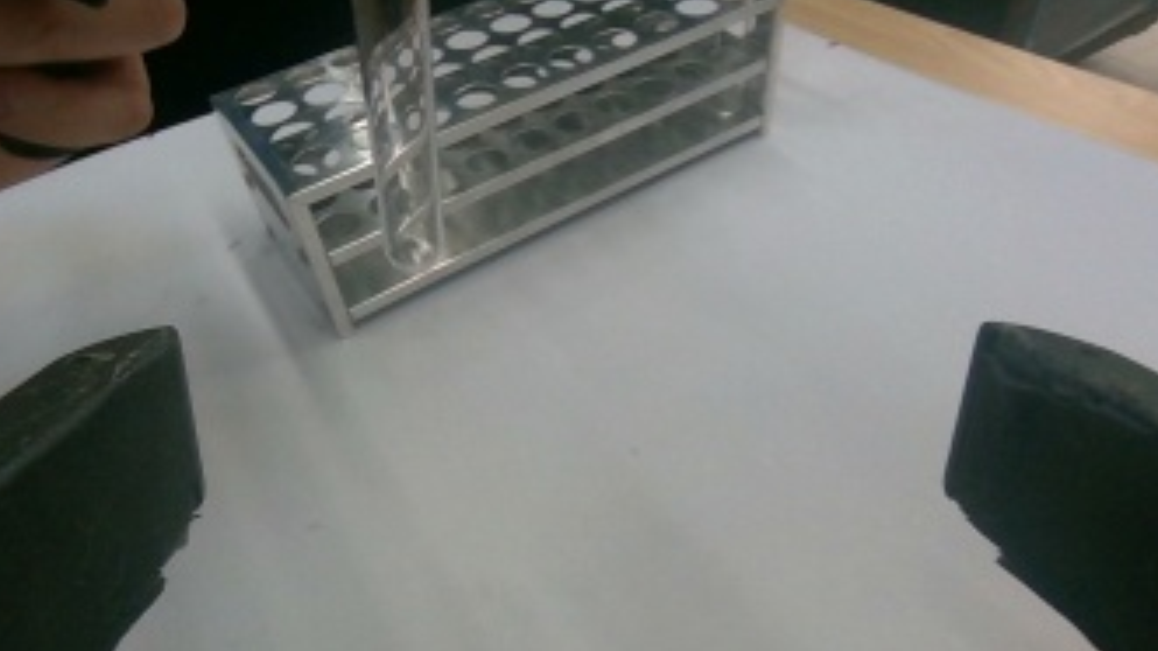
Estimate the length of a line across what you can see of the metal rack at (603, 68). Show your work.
Real size ≈ 11.3 cm
Opposite edges: (477, 4), (570, 215)
Size in pixels = √((570 - 477)² + (215 - 4)²) = 231 px
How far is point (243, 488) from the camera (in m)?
0.275
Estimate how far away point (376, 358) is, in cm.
31.3
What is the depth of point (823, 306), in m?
0.303
